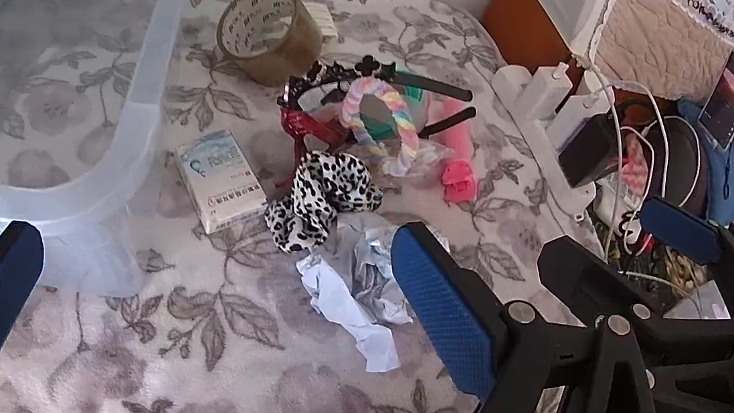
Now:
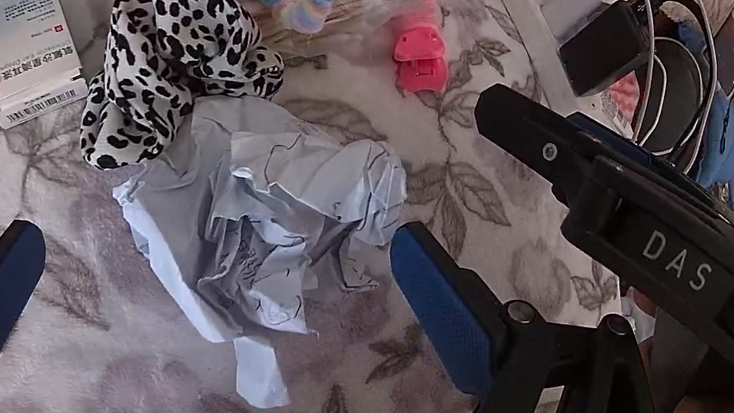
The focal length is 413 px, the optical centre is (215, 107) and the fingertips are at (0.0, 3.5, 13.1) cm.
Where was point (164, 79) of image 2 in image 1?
[327, 203]
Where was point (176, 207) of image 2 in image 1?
[338, 265]
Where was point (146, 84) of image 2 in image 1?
[319, 205]
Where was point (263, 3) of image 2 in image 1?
[371, 159]
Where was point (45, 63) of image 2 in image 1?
[243, 194]
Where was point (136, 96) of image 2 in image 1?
[312, 212]
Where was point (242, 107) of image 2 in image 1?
[362, 217]
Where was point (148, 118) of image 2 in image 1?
[319, 223]
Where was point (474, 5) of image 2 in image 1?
[497, 136]
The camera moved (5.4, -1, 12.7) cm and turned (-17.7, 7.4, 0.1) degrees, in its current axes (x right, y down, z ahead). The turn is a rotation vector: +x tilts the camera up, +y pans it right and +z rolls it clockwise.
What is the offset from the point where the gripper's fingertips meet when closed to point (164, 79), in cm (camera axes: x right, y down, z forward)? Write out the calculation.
Same point in image 1: (327, 203)
Lens distortion: too large to triangulate
Depth ≈ 13.1 cm
Right of the camera = (x - centre x) * depth / focal length = (164 - 215) * 13.1 / 413 = -1.6 cm
Down from the camera = (y - centre y) * depth / focal length = (79 - 107) * 13.1 / 413 = -0.9 cm
Offset = (right, down, depth) - fingertips = (-1.6, -0.9, 13.1) - (0.0, 3.5, 13.1) = (-1.6, -4.4, 0.0) cm
Would closing now pinch that exact spot? no
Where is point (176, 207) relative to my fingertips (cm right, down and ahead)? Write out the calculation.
Same point in image 1: (338, 265)
Lens distortion: too large to triangulate
Depth ≈ 11.5 cm
Right of the camera = (x - centre x) * depth / focal length = (176 - 215) * 11.5 / 413 = -1.1 cm
Down from the camera = (y - centre y) * depth / focal length = (207 - 107) * 11.5 / 413 = 2.8 cm
Offset = (right, down, depth) - fingertips = (-1.1, 2.8, 11.5) - (0.0, 3.5, 13.1) = (-1.1, -0.7, -1.6) cm
Would closing now pinch that exact spot? yes
